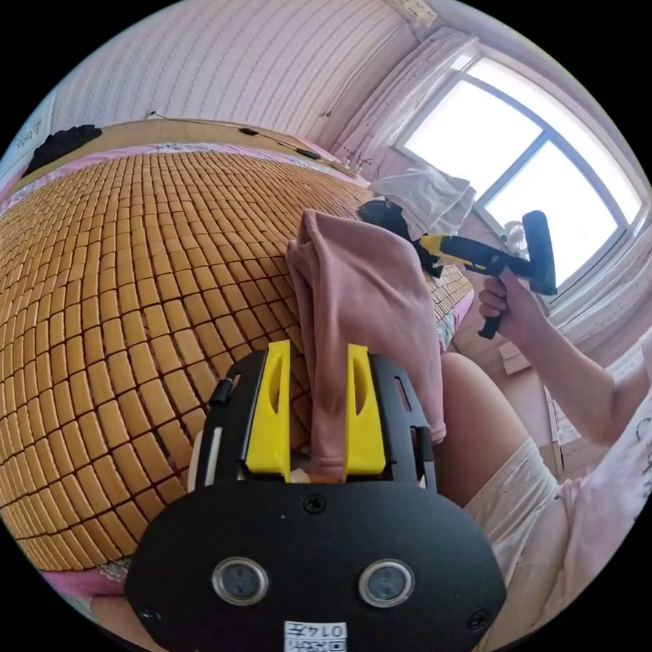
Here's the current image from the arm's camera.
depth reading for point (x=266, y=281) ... 11.4 inches
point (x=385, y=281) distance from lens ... 11.3 inches
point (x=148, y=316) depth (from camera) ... 6.8 inches
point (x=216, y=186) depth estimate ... 15.7 inches
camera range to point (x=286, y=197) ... 20.4 inches
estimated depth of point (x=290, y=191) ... 21.7 inches
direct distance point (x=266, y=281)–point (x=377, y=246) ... 6.7 inches
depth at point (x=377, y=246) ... 11.6 inches
